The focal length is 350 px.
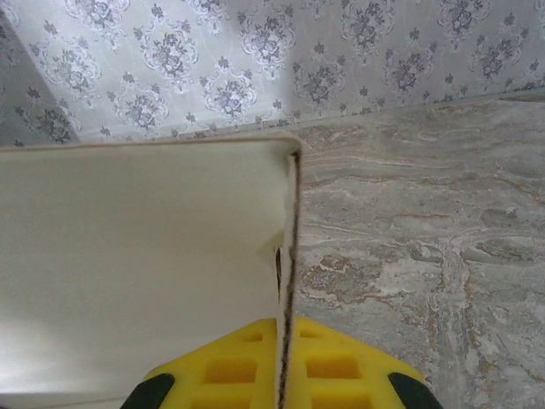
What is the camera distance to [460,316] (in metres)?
0.246

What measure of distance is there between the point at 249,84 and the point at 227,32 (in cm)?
6.6

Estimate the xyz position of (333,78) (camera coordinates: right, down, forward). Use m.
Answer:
(0.077, -0.161, 0.439)

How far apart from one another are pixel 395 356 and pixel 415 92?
14.23 inches

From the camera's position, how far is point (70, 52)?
0.390 metres

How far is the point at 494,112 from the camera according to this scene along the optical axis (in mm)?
414

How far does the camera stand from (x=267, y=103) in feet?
1.489

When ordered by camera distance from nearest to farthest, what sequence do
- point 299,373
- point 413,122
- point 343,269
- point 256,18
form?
1. point 299,373
2. point 343,269
3. point 256,18
4. point 413,122

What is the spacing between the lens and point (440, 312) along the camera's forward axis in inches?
9.82

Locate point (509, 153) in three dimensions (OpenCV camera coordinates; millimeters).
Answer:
(251, -54, 361)

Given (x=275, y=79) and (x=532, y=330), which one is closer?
(x=532, y=330)

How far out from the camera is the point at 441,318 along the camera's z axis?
0.247 meters

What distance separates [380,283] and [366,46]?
0.293 meters

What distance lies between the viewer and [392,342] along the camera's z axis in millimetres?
239

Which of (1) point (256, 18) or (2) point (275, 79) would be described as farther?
(2) point (275, 79)

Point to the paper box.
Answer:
(134, 258)

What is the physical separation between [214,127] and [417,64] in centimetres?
27.6

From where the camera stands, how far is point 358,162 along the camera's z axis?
0.379 m
